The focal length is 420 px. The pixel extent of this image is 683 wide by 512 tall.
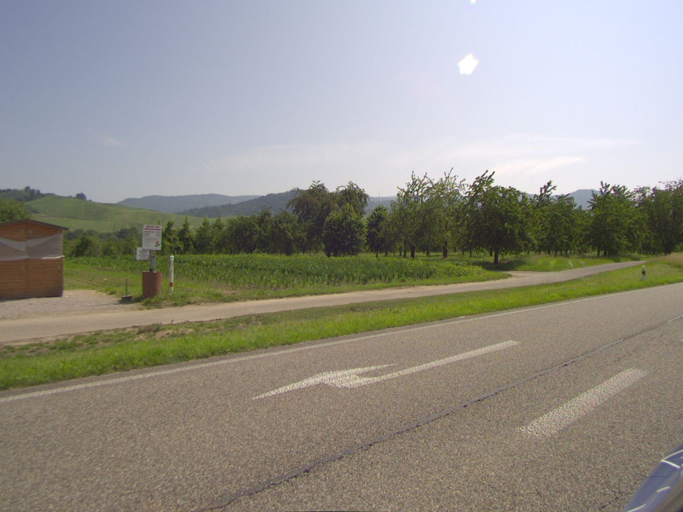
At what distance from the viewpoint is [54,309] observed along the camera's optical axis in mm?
12045

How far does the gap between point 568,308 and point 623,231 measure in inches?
1731

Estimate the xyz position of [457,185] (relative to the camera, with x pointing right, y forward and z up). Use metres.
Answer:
(13.27, 48.79, 7.81)

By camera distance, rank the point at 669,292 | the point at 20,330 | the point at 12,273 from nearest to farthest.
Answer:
the point at 20,330 < the point at 12,273 < the point at 669,292

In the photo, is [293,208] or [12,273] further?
[293,208]

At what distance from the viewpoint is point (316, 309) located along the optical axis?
1226 cm

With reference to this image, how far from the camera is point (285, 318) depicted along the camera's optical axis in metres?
10.5

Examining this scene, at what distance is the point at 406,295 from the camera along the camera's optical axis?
17047mm

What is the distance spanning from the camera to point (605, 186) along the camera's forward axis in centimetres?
4995

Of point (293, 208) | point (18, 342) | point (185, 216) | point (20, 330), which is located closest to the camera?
point (18, 342)

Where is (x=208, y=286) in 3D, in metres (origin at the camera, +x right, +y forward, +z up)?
(-5.64, 17.81, -1.24)

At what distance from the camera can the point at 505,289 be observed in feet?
61.0

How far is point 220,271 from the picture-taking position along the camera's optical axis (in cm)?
2321

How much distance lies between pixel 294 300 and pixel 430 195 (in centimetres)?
2944

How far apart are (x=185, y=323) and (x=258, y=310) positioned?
2.68 metres

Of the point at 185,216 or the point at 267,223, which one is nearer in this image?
the point at 267,223

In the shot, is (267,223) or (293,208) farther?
(293,208)

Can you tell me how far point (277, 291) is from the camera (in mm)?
16313

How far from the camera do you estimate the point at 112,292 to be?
15.2 m

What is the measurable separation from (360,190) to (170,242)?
32184 mm

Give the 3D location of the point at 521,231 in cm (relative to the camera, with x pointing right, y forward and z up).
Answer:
(1637, 3889, 214)

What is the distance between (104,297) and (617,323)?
15.0 m

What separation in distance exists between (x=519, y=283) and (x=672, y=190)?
53.9 metres
